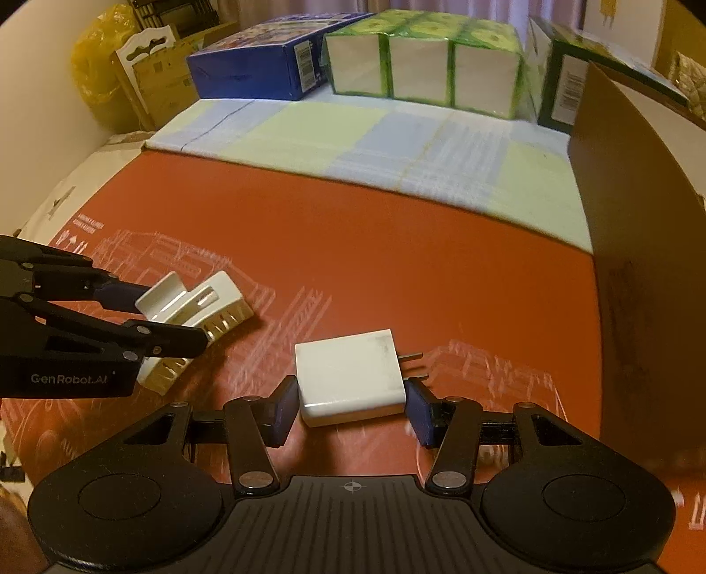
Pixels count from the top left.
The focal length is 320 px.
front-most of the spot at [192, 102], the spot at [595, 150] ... the spot at [595, 150]
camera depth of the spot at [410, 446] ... 0.16 m
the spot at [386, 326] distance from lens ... 0.20 m
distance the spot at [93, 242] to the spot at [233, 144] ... 0.20 m
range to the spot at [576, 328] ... 0.18 m
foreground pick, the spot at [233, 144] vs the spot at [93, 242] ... the spot at [93, 242]
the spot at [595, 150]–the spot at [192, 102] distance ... 1.25 m
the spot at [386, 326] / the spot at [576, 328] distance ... 0.13 m
